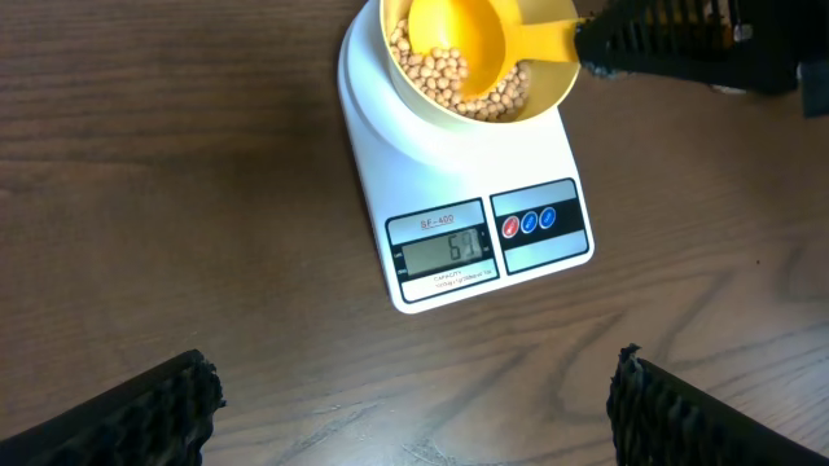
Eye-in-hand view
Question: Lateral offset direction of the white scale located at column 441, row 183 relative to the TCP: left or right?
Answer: right

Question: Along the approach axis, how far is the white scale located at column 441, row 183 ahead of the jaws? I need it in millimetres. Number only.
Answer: 189

